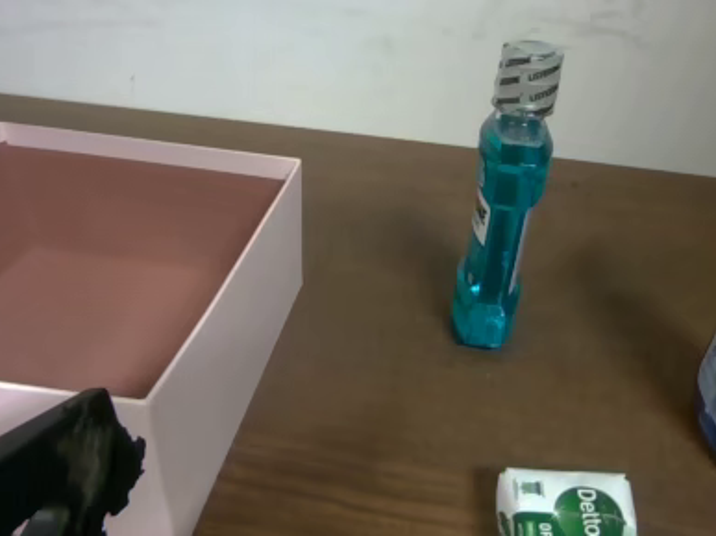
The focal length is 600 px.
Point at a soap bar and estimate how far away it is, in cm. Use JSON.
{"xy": [550, 501], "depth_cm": 24.1}
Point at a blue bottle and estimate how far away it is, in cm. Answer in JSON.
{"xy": [513, 137], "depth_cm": 29.9}
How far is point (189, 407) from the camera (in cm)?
22.5
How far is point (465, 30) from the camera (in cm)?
57.3
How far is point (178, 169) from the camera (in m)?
0.365
